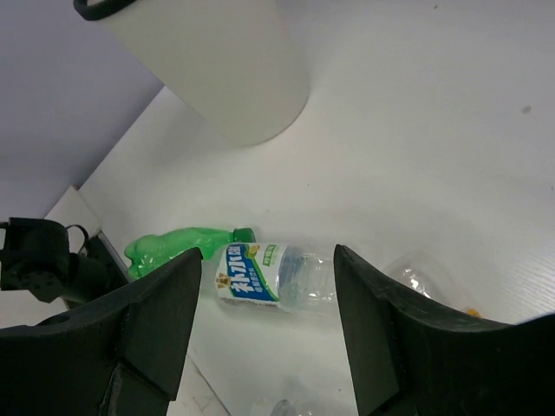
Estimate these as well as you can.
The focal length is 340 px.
Where is the green bottle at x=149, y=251 left-right relative to the gripper fingers, and how far?
(a) left 15.1 centimeters (b) right 15.1 centimeters
a
I want to know how far the green bottle is from the camera.
(a) 41.3 centimeters (b) 64.2 centimeters (c) 26.6 centimeters
a
